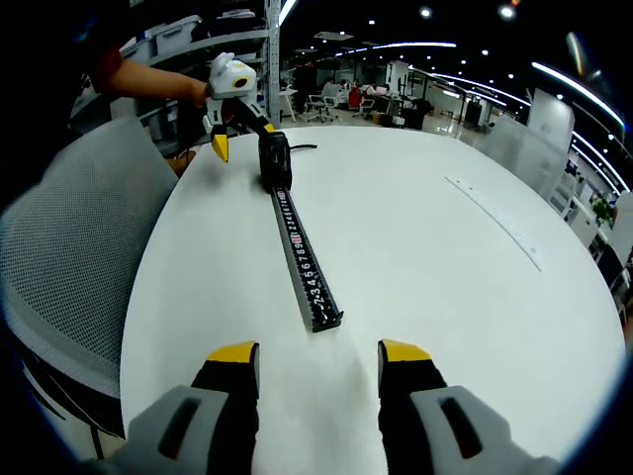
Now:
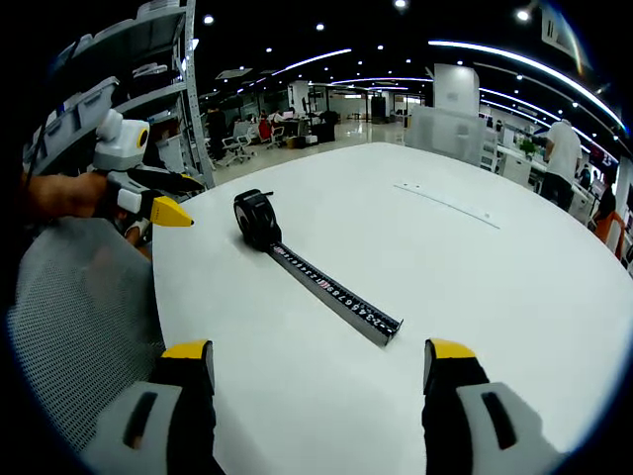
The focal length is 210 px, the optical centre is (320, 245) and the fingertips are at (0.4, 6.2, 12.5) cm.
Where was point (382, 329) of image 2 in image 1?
[318, 311]
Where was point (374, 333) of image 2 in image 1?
[308, 312]
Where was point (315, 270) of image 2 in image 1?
[298, 223]
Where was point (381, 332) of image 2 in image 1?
[312, 312]
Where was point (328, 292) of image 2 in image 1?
[293, 248]
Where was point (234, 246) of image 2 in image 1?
[248, 181]
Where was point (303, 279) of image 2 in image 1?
[282, 227]
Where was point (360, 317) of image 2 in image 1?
[304, 287]
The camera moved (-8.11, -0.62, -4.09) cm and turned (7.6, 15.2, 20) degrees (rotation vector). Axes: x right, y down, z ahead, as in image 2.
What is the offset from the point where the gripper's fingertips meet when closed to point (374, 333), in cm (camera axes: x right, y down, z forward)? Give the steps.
Match in image 1: (308, 312)
Lens distortion: small
Corrected for the turn = (308, 312) rotated by (-7.6, -15.2, -20) degrees = (280, 357)
Shift in x = 280 - 374 = -94 px
Pixels from centre = 280 - 320 = -40 px
Depth = (focal length * move right - pixels from centre * move ahead) / shift = (210 * (-8.11) - (-40) * (-4.09)) / (-94) = (-1703.1 - 163.6) / (-94) = -1866.7 / (-94) = 19.9 cm
Right of the camera: about 5.5 cm
Down from the camera: about 9.2 cm
Offset = (right, down, depth) - fingertips = (5.5, 9.2, 19.9) - (0.4, 6.2, 12.5) = (5.1, 3.0, 7.4) cm
Between the fingers? no
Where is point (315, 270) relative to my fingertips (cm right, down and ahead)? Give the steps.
Match in image 1: (298, 223)
Lens distortion: small
Corrected for the turn = (298, 223) rotated by (-7.6, -15.2, -20) degrees = (238, 270)
Shift in x = 238 - 315 = -77 px
Pixels from centre = 238 - 320 = -82 px
Depth = (focal length * move right - pixels from centre * move ahead) / shift = (210 * (-8.11) - (-82) * (-4.09)) / (-77) = (-1703.1 - 335.38) / (-77) = -2038.48 / (-77) = 26.5 cm
Right of the camera: about -0.8 cm
Down from the camera: about 3.3 cm
Offset = (right, down, depth) - fingertips = (-0.8, 3.3, 26.5) - (0.4, 6.2, 12.5) = (-1.2, -2.9, 14.0) cm
Between the fingers? no
